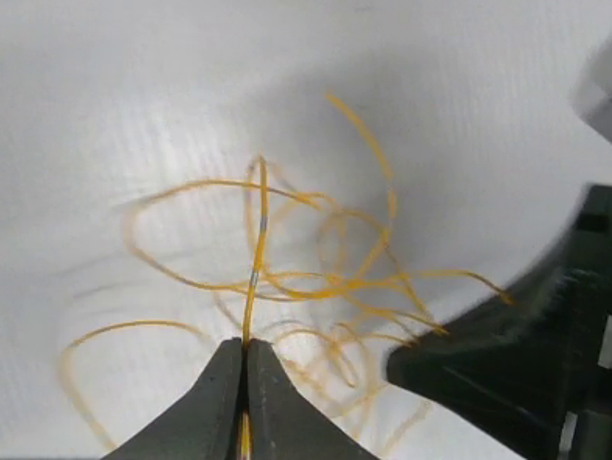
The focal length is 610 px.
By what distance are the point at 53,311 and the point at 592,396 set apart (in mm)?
207

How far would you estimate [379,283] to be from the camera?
0.310 m

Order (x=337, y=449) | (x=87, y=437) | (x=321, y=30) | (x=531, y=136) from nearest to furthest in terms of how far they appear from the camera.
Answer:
(x=337, y=449), (x=87, y=437), (x=321, y=30), (x=531, y=136)

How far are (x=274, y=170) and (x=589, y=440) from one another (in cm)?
16.4

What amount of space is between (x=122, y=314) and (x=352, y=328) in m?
0.114

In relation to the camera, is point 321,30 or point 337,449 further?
point 321,30

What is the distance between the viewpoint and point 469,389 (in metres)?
0.245

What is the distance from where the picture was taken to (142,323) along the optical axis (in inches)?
10.46

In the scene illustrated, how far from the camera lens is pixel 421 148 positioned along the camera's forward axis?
0.310 metres

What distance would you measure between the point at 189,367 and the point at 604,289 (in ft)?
0.575

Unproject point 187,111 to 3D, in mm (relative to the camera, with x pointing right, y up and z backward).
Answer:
(-51, 51, -264)

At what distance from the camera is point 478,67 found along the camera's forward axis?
1.041 ft

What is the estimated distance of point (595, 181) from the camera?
0.354m

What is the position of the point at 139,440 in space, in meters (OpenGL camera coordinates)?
(-0.023, -0.029, -0.082)

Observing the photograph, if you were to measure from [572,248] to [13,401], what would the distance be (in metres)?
0.224

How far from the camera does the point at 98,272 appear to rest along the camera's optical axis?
25.6cm

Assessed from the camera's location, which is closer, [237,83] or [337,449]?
[337,449]

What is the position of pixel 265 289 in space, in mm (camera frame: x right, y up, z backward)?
(-19, -28, -287)

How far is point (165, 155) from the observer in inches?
10.33

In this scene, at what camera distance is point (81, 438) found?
26.1 centimetres

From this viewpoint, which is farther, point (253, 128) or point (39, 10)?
point (253, 128)

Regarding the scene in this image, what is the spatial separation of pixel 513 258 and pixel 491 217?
0.027 m

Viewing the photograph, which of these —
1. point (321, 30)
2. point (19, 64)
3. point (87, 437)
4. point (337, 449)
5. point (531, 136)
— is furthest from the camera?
point (531, 136)
